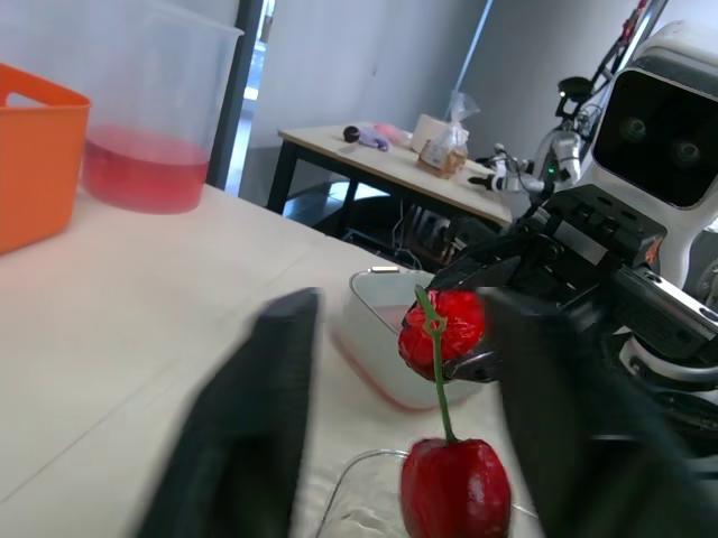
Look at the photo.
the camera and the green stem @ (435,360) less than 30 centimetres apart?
Yes
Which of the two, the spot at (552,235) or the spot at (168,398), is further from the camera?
spot at (168,398)
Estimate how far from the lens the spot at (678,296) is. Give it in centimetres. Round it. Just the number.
14
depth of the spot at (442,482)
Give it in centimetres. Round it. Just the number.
9
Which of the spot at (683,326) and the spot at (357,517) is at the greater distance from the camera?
spot at (357,517)
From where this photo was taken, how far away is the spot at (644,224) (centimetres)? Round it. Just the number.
15
